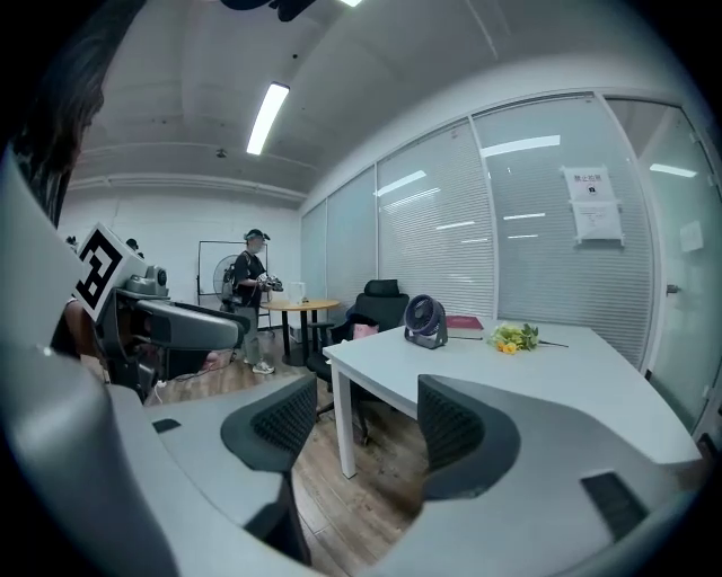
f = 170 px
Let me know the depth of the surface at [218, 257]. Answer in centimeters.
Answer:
Its depth is about 267.1 centimeters.
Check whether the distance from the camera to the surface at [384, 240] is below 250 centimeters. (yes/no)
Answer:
Yes.
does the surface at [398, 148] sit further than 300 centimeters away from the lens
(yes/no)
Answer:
No.
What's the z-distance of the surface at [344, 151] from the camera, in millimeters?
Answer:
It's about 2188 millimeters away.
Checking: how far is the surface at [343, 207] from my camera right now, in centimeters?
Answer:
It's 223.3 centimeters away.
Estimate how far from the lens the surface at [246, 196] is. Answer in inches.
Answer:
Looks like 115.0 inches.
